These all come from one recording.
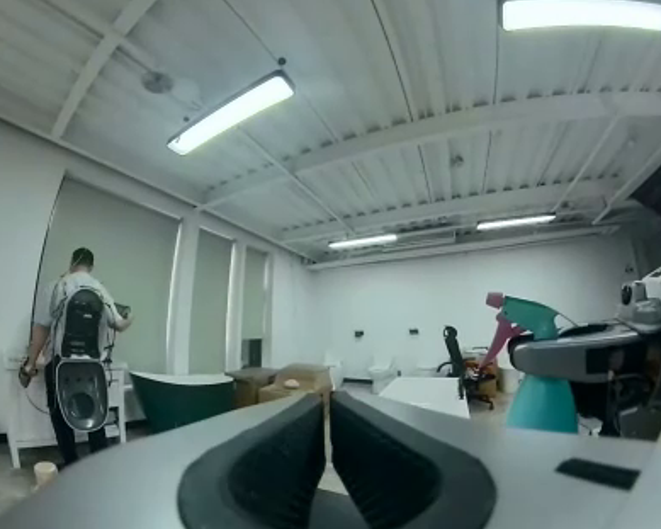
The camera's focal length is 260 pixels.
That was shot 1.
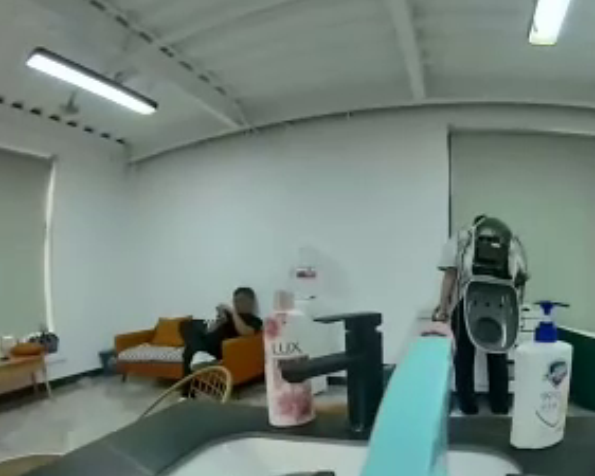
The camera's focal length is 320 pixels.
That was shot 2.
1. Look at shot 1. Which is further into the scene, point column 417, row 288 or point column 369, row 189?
point column 417, row 288
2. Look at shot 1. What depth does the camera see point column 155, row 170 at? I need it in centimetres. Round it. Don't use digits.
two hundred forty-five centimetres
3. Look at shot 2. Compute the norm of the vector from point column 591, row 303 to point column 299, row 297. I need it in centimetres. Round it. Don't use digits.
two hundred seventy-two centimetres
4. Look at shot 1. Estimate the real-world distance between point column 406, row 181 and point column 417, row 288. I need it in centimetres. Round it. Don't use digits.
two hundred twenty-five centimetres
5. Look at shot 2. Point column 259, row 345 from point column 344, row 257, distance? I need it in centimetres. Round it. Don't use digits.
one hundred twenty centimetres
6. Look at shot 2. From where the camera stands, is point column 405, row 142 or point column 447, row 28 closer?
point column 447, row 28
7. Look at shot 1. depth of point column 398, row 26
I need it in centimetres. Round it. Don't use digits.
one hundred nineteen centimetres
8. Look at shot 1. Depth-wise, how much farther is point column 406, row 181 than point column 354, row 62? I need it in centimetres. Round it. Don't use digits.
one hundred fifty-two centimetres
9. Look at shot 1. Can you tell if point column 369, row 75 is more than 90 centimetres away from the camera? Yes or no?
yes
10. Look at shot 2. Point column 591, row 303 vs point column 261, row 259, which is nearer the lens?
point column 591, row 303
